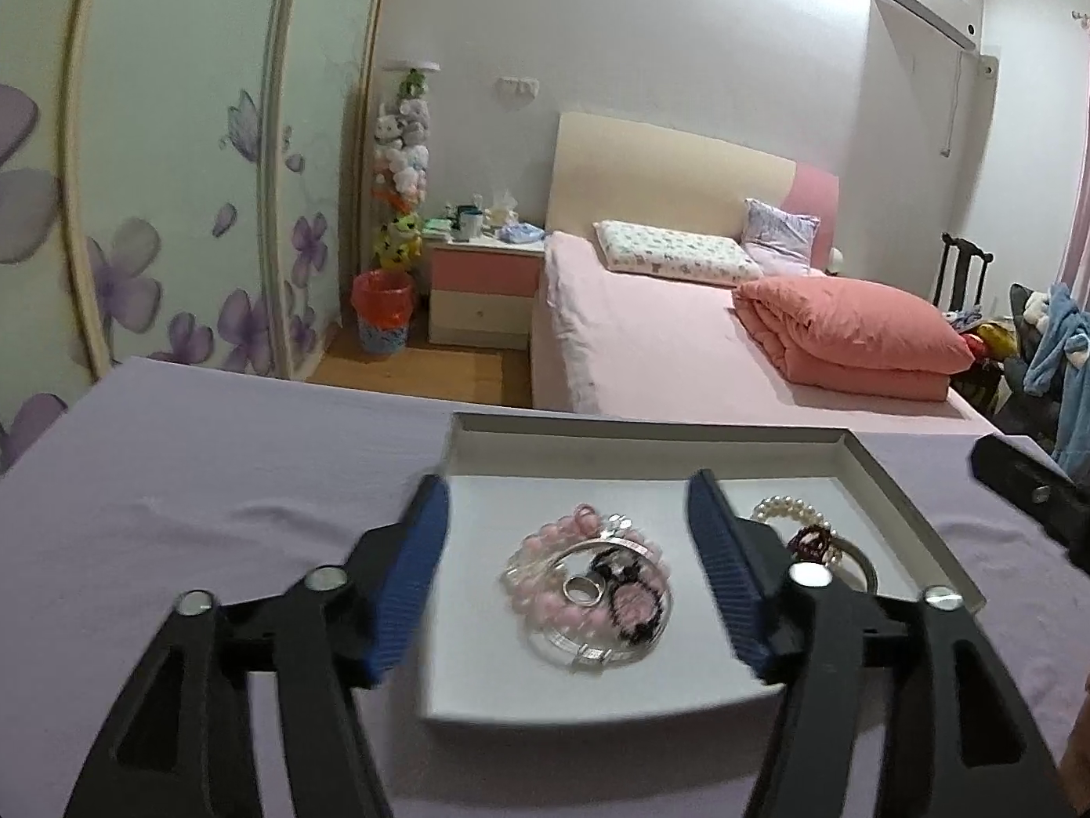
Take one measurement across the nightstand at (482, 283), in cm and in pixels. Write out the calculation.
Actual span ≈ 45.9 cm
Edges: (478, 346), (485, 237)
Span in the image = sqrt((485 - 478)^2 + (346 - 237)^2) = 109 px
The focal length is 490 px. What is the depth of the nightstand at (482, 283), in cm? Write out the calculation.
Distance = focal length * actual span / span in the image = 490 * 45.9 / 109 = 206.3 cm
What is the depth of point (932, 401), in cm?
121.5
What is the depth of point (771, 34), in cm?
181.3
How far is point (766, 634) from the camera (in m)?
0.067
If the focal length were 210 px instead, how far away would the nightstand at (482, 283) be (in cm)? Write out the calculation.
Distance = focal length * actual span / span in the image = 210 * 45.9 / 109 = 88.4 cm
